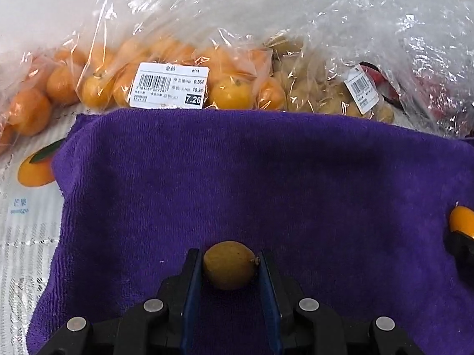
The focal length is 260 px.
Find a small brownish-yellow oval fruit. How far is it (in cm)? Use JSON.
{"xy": [229, 264], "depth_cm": 10.8}
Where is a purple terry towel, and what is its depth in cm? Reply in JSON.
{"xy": [275, 186], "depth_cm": 15.2}
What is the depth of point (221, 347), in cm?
10.3
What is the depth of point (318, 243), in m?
0.136
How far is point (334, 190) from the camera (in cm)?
15.6
